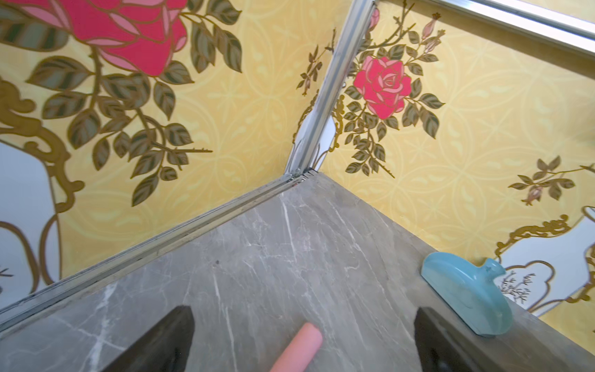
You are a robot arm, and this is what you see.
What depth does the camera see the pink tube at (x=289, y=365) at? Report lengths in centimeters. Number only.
20.4
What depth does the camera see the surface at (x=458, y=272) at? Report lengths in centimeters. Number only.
44.2
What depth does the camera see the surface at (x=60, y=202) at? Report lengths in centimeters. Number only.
22.0
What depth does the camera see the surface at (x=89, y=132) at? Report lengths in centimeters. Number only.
21.2
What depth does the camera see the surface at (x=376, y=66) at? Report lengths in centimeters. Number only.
50.6
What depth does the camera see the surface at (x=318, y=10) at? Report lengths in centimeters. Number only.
39.1
